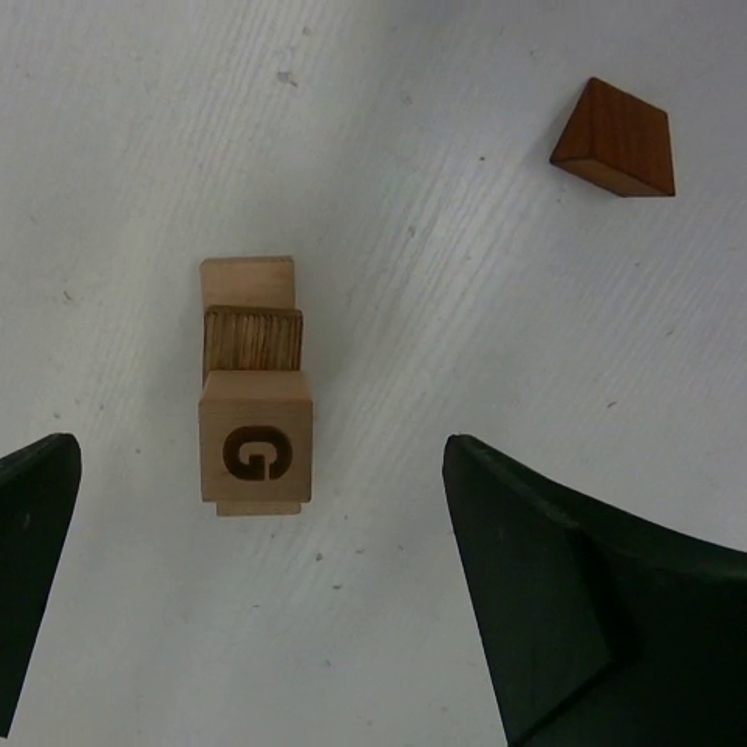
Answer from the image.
Should you shift left or right to be lined up with the reddish-brown wedge?
right
Fingertips to the wood block tower: how far? (in centimeters) Leave out the unit.
2.8
what's the forward distance to the reddish-brown wedge from the fingertips along the gripper's pointing direction
(in centimeters) Leave out the unit.
10.1
